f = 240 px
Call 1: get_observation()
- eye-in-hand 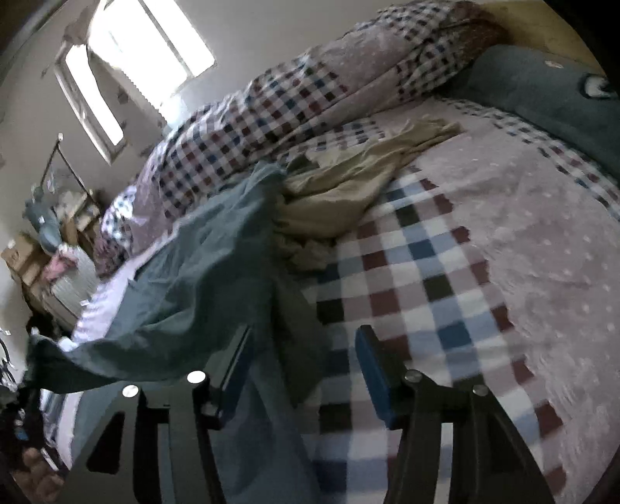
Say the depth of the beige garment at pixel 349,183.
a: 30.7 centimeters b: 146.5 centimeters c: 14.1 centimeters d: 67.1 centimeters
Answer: a
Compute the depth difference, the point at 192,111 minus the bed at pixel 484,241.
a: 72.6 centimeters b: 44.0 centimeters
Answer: a
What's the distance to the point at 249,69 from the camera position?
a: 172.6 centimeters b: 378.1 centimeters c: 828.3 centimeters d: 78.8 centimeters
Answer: d
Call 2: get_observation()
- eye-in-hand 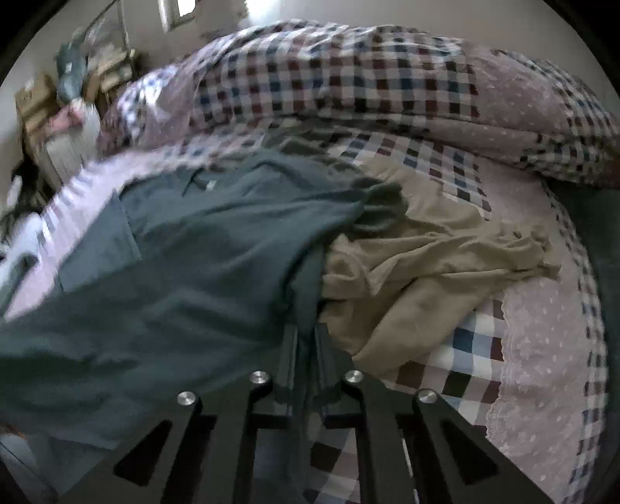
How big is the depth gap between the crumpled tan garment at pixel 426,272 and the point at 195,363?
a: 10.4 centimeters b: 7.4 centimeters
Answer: b
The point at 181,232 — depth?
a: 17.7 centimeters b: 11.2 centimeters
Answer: a
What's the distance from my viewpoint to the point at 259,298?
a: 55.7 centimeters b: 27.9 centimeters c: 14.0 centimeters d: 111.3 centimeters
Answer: c
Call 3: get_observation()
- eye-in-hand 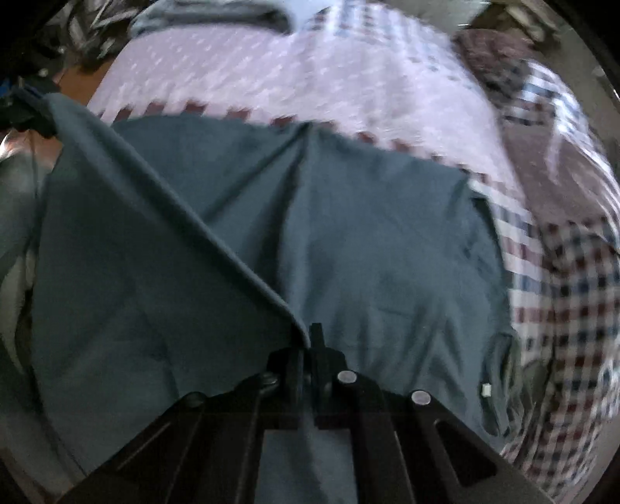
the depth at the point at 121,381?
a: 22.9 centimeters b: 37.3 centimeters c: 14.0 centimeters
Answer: c
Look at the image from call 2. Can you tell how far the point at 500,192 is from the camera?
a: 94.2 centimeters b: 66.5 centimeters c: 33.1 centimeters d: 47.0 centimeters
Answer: c
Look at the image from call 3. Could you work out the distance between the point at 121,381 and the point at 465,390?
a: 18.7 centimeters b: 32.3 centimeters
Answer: b
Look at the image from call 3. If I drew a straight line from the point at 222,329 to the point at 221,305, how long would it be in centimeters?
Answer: 1.8 centimeters
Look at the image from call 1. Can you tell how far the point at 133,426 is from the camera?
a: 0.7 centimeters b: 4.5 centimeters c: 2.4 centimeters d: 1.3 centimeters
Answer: b
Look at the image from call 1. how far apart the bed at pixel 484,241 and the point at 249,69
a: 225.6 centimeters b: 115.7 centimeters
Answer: b
